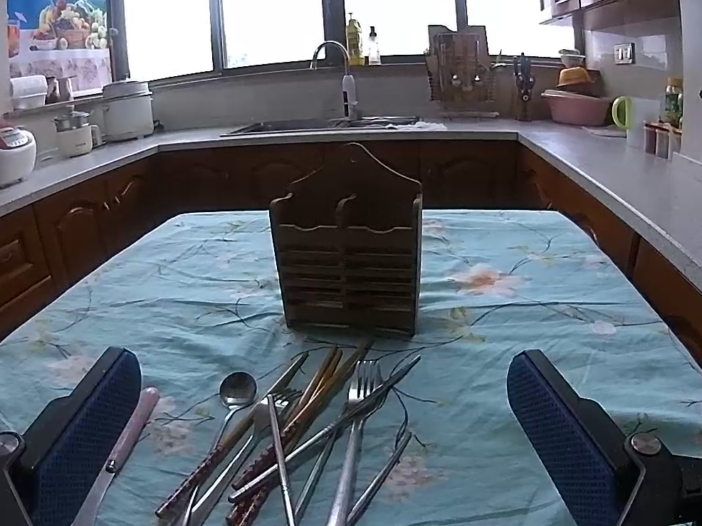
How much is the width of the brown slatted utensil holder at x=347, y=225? I'd say 0.147 m.
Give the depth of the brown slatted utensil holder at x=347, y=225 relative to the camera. Roughly 0.426 m from the viewpoint.
